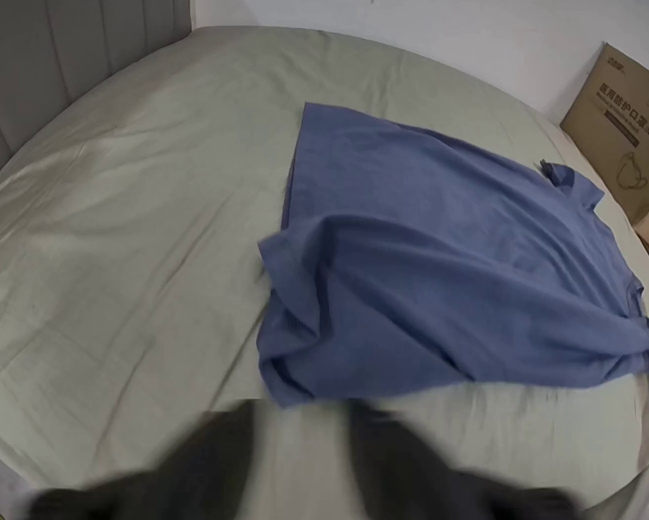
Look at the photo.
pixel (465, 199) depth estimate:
306 millimetres.
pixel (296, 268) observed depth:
185 millimetres.
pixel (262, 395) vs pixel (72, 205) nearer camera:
Pixel (262, 395).
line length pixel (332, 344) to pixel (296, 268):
54 millimetres.
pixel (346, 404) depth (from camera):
150 millimetres.
